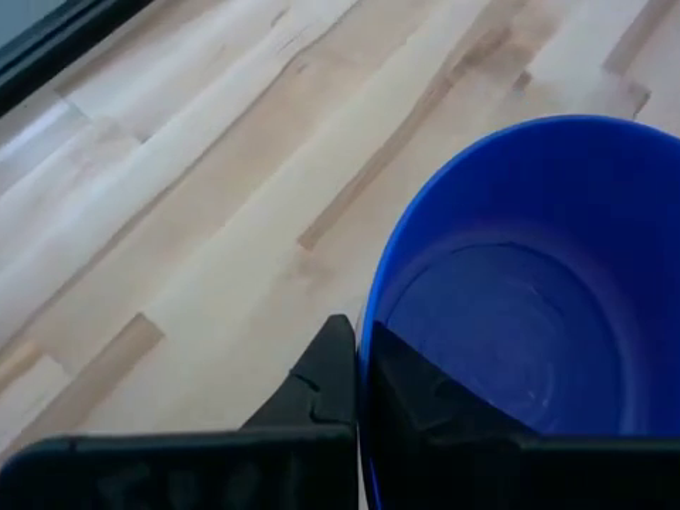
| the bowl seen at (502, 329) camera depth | 0.145 meters |
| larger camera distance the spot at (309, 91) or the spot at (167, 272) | the spot at (309, 91) |
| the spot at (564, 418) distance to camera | 0.143 meters |
